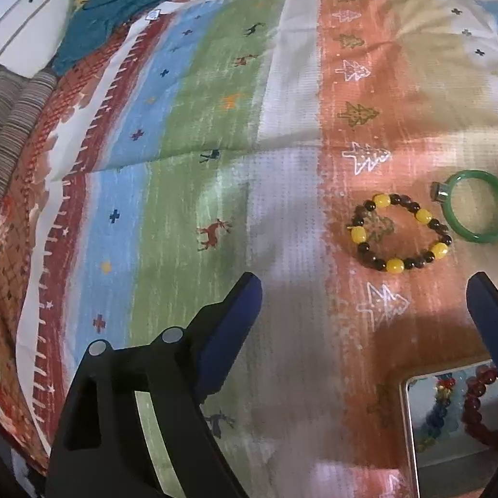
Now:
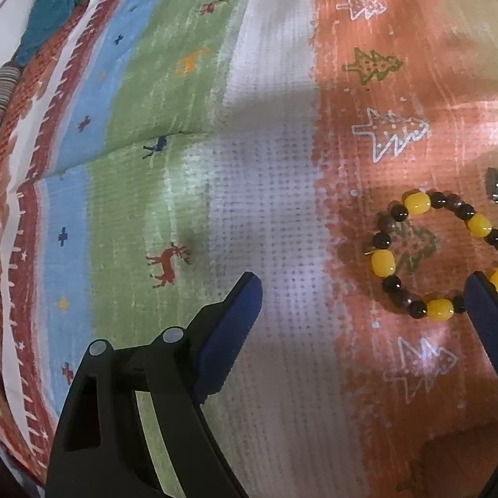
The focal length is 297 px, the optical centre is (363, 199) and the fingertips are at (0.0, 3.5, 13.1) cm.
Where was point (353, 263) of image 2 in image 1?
[339, 234]
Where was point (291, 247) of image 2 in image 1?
[300, 222]
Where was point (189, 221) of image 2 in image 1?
[232, 205]
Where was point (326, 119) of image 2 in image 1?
[326, 147]
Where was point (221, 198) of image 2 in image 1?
[256, 191]
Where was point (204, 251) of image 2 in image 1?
[242, 223]
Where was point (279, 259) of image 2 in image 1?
[293, 229]
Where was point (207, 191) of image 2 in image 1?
[247, 187]
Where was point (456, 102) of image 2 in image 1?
[410, 138]
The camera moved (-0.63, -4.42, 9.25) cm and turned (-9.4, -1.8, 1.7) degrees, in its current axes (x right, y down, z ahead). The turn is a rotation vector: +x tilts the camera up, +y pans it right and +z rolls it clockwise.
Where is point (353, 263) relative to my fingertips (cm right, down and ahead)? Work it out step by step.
In image 1: (339, 234)
Lens distortion: small
With the camera's turn undone = (339, 234) rotated by (9.4, 1.8, -1.7) degrees = (349, 186)
Shift in y = 186 - 263 = -77 px
Pixels from centre = 186 - 199 = -13 px
Depth = (focal length * move down - pixels from centre * move ahead) / shift = (297 * (-4.42) - (-13) * 9.25) / (-77) = (-1312.74 - (-120.25)) / (-77) = -1192.49 / (-77) = 15.5 cm
Right of the camera = (x - centre x) * depth / focal length = (353 - 363) * 15.5 / 297 = -0.5 cm
Down from the camera = (y - centre y) * depth / focal length = (263 - 199) * 15.5 / 297 = 3.3 cm
Offset = (right, down, depth) - fingertips = (-0.5, 3.3, 15.5) - (0.0, 3.5, 13.1) = (-0.5, -0.2, 2.4) cm
If I closed now, would that point be between the fingertips? no
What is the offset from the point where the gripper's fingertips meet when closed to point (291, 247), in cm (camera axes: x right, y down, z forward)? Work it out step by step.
In image 1: (300, 222)
Lens distortion: small
With the camera's turn undone = (300, 222) rotated by (9.4, 1.8, -1.7) degrees = (310, 175)
Shift in y = 175 - 247 = -72 px
Pixels from centre = 175 - 199 = -24 px
Depth = (focal length * move down - pixels from centre * move ahead) / shift = (297 * (-4.42) - (-24) * 9.25) / (-72) = (-1312.74 - (-222)) / (-72) = -1090.74 / (-72) = 15.1 cm
Right of the camera ~ -3.8 cm
Down from the camera ~ 2.5 cm
Offset = (right, down, depth) - fingertips = (-3.8, 2.5, 15.1) - (0.0, 3.5, 13.1) = (-3.8, -1.0, 2.0) cm
If I closed now, would that point be between the fingertips? no
